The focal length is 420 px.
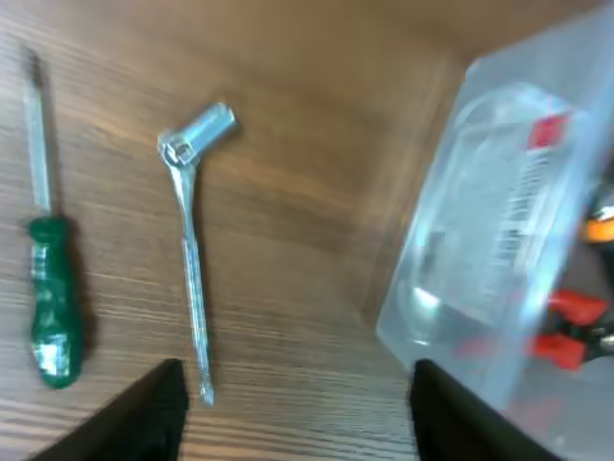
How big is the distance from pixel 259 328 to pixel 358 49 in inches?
5.80

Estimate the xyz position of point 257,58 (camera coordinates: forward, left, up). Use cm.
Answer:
(19.0, 2.2, 7.9)

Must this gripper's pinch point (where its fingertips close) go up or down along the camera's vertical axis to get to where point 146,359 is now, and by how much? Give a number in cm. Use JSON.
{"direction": "down", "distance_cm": 2.7}

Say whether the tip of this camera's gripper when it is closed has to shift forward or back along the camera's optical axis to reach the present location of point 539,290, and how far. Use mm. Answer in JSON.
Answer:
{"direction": "forward", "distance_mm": 36}

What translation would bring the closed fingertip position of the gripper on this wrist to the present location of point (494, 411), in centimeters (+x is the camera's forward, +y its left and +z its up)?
(-2.7, -3.3, 0.4)

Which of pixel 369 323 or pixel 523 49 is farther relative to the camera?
pixel 369 323

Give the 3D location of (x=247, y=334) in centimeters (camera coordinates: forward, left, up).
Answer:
(21.0, 3.0, -5.3)

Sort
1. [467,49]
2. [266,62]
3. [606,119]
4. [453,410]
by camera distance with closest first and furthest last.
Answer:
[453,410] → [606,119] → [266,62] → [467,49]

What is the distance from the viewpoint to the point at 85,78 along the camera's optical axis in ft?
0.557

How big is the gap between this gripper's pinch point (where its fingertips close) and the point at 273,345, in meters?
0.124

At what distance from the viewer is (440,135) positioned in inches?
8.70

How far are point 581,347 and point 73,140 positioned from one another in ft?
0.993

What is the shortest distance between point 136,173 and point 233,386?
0.116 metres

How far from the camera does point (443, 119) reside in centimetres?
22.3

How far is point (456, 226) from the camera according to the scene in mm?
183

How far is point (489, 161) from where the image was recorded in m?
0.172

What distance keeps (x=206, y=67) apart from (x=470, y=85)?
129mm

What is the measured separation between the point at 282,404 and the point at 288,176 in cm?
12.2

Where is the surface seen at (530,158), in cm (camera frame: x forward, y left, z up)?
(14.8, -8.0, 2.6)

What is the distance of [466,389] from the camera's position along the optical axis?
76mm

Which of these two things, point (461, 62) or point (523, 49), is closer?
point (523, 49)

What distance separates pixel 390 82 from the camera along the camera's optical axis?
0.211 meters

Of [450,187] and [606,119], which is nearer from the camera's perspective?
[606,119]

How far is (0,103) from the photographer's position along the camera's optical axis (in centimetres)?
16.2

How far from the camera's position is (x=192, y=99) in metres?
0.184

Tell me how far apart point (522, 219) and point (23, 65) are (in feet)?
0.648

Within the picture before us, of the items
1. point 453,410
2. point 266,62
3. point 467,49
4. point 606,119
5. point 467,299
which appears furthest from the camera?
point 467,49
